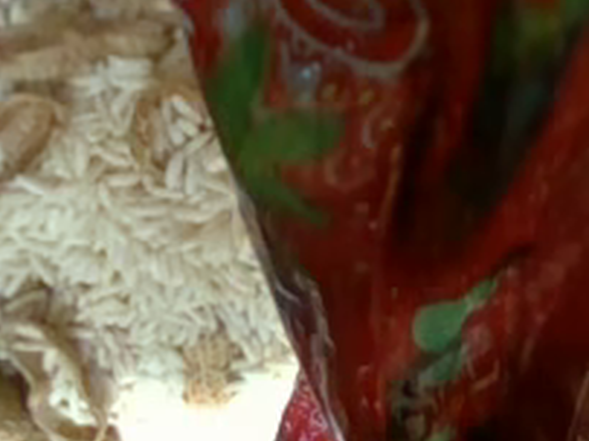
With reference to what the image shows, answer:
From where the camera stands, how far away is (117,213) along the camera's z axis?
0.17 meters

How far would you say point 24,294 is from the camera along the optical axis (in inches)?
7.11

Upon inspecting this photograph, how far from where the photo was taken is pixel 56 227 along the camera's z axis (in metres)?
0.17

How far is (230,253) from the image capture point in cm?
17.0

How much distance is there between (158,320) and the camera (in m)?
0.18

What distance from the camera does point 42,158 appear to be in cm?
16.5

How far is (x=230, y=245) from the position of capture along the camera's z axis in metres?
0.17

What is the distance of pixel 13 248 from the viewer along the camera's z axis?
0.573ft

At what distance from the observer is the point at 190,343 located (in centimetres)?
18.3
